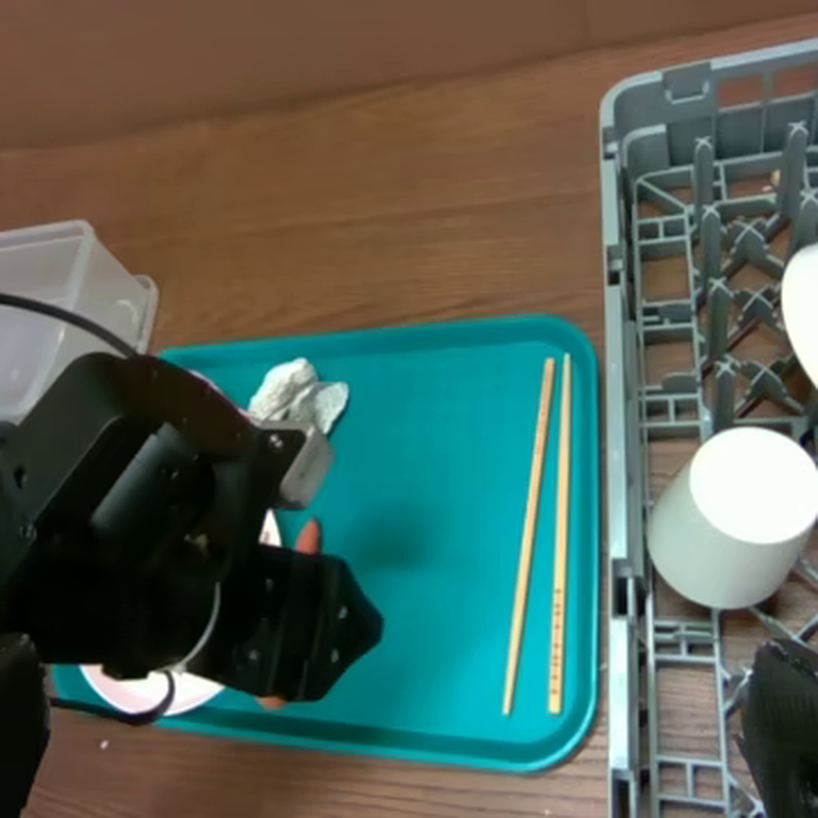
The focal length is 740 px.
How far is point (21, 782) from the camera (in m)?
0.09
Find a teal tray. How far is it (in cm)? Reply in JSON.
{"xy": [416, 507], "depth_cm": 52.3}
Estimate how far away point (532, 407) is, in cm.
52.4
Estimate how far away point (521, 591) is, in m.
0.47
